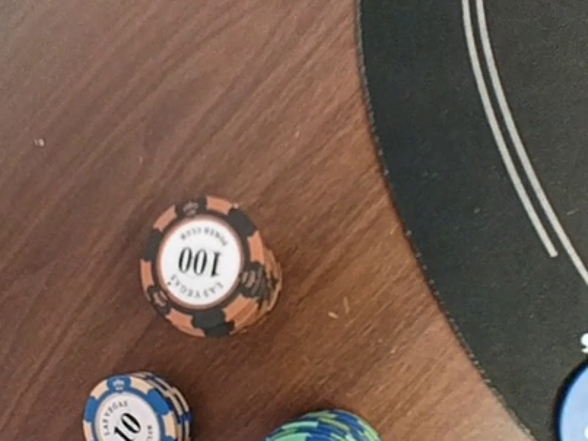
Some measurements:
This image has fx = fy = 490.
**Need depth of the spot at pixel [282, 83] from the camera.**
199 millimetres

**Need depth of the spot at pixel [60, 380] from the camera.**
190 millimetres

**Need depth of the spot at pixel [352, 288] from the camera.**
175 millimetres

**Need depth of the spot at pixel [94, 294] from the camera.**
195 millimetres

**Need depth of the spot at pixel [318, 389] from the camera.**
170 millimetres

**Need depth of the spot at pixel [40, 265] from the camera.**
204 millimetres

